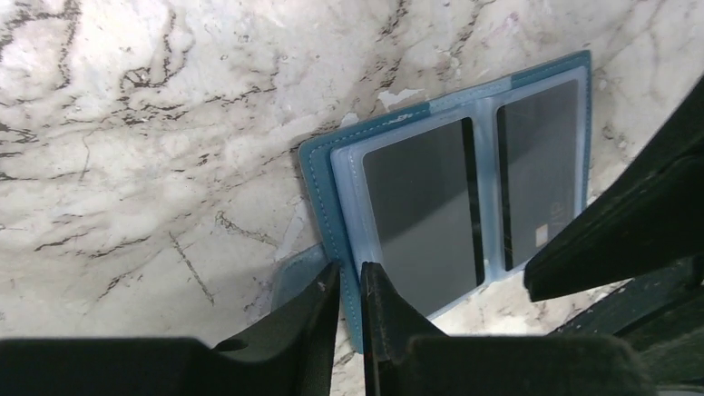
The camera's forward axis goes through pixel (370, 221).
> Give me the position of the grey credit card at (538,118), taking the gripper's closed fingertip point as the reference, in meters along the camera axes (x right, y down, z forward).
(0.087, -0.067, 0.036)
